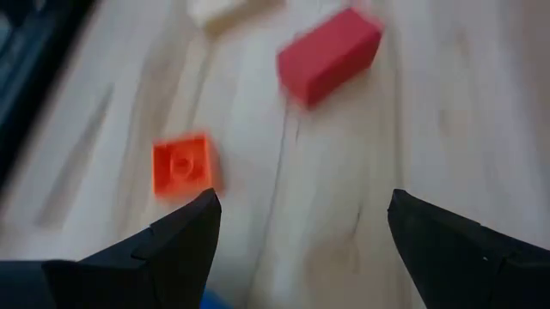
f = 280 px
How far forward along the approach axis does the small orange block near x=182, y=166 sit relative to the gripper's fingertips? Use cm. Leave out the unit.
4.4

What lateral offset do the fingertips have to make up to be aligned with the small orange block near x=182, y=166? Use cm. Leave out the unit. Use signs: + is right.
-6.2

